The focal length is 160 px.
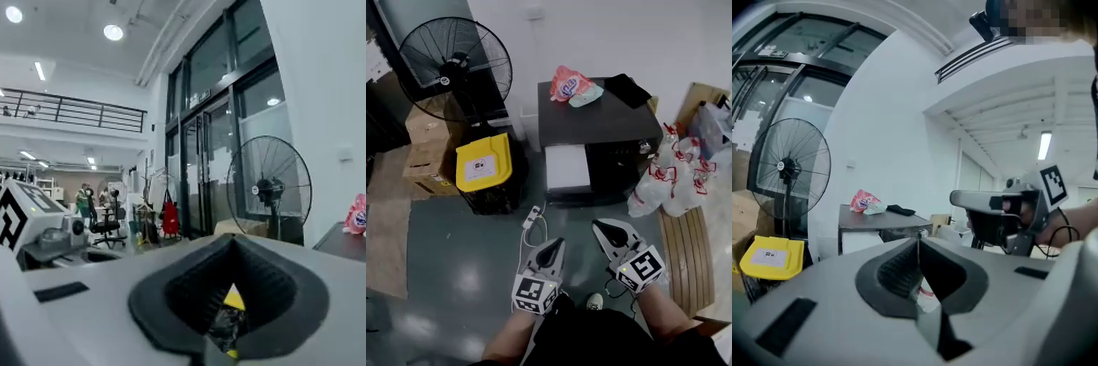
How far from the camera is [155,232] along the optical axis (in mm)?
3395

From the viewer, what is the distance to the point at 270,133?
1681mm

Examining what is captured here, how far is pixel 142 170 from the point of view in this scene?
504.4 centimetres

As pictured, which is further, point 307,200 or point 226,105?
point 226,105

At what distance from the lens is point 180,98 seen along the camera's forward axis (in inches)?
143.70

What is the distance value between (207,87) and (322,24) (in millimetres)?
2431

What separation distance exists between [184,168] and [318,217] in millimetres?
2733

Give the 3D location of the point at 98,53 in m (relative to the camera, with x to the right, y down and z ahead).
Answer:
(-2.765, -3.602, 4.019)

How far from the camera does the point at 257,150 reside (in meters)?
1.738

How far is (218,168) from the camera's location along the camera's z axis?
2.568 m

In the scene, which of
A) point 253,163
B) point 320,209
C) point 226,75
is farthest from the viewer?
point 226,75

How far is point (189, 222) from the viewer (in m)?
3.377

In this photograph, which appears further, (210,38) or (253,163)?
(210,38)

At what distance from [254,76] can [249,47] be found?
0.711 metres

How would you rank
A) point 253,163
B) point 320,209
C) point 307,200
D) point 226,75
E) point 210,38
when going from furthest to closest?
1. point 210,38
2. point 226,75
3. point 253,163
4. point 320,209
5. point 307,200

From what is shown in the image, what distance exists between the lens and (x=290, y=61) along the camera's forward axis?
0.998 metres

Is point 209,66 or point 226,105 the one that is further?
point 209,66

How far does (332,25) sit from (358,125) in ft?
3.011

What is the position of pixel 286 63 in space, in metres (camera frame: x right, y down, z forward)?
(0.885, -1.075, 1.039)

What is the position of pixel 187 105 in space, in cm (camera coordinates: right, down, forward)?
(3.8, -173.0, 349.7)

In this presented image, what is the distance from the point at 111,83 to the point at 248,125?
16.002 feet

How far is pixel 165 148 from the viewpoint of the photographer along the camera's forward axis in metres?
4.396

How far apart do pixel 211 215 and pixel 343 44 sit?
2812 mm
